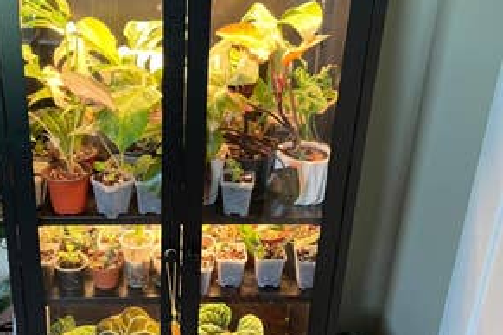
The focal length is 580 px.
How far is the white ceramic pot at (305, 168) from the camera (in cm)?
123.2
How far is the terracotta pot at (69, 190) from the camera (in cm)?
119.7
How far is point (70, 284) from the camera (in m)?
1.30
